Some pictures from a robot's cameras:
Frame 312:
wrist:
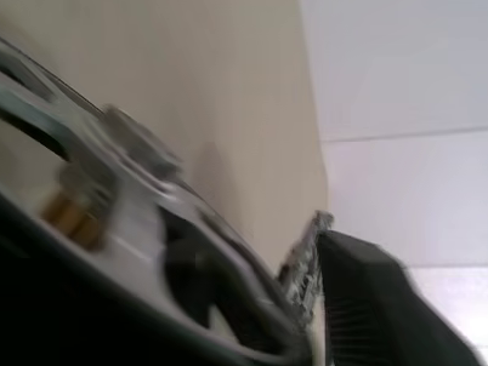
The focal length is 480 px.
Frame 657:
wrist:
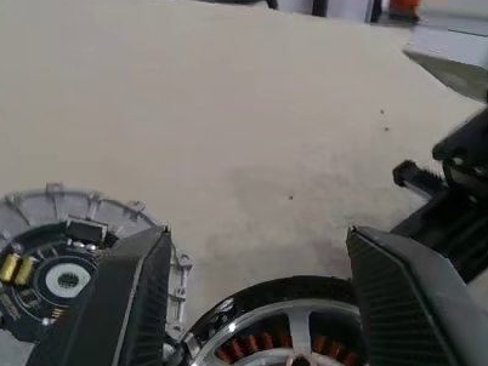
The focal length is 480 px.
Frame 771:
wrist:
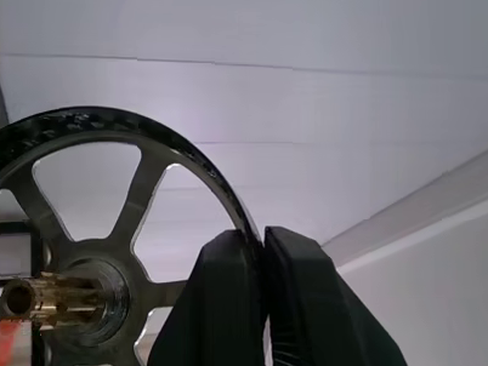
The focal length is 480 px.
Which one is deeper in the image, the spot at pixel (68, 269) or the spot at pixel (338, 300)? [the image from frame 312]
spot at pixel (338, 300)

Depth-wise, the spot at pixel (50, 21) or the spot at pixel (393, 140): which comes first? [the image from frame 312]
spot at pixel (50, 21)

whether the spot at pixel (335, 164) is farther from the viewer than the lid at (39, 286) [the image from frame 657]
yes

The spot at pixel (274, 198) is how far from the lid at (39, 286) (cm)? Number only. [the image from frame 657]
15.4

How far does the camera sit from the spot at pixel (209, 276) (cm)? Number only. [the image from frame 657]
22.8

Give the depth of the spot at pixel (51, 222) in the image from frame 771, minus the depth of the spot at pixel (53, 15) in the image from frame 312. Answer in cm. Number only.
-2.7

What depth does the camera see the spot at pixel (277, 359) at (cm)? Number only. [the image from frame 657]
16.2

